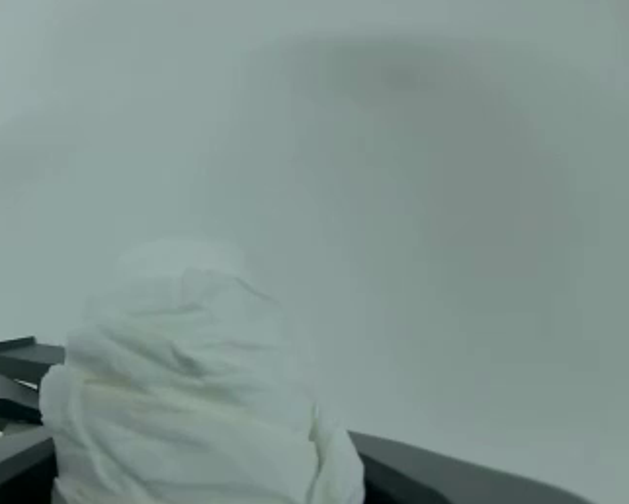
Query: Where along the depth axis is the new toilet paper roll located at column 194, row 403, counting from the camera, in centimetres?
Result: 6.1 cm
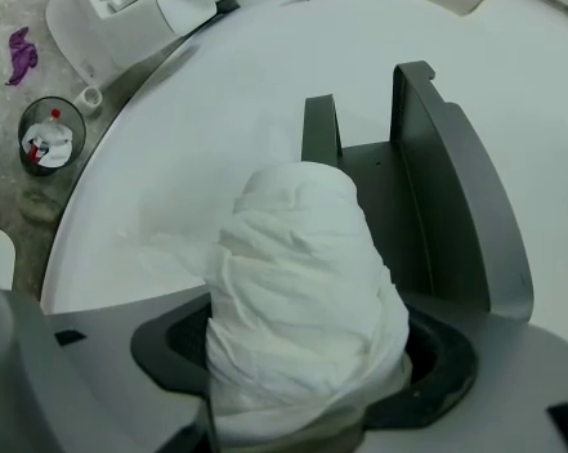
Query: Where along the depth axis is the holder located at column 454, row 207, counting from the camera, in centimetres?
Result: 7.9 cm
